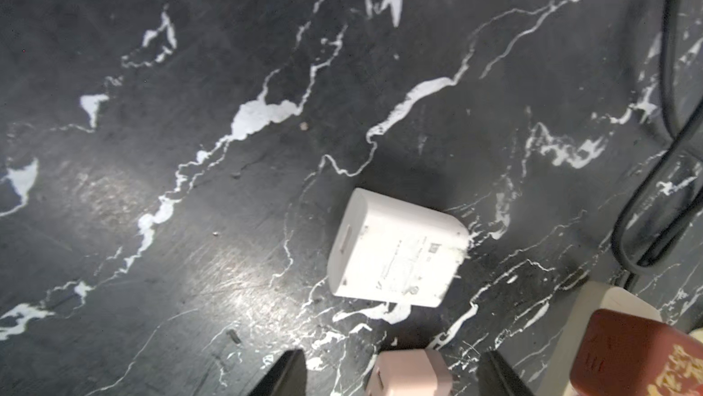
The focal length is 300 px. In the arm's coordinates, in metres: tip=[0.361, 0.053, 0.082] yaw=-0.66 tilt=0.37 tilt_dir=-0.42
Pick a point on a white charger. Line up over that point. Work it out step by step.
White charger: at (398, 251)
Going straight down, the gripper lands at: (357, 277)
Error right in the image ≈ 0.020 m
Error up in the image ≈ 0.009 m
Image right, in the arm's axes = (cos(yaw), sin(yaw)) = (cos(-0.66), sin(-0.66)) = (0.790, -0.613)
Image up, in the arm's axes = (-sin(yaw), cos(yaw)) = (0.613, 0.790)
Move = error right · image right + error up · image up = 0.020 · (0.790, -0.613) + 0.009 · (0.613, 0.790) = (0.021, -0.005) m
Goal = tip + move = (0.361, 0.053) + (0.021, -0.005) = (0.382, 0.048) m
Distance to move = √(0.021² + (-0.005)²) = 0.022 m
Lined up before moving (within 0.02 m)? 0.022 ≥ 0.02, so no
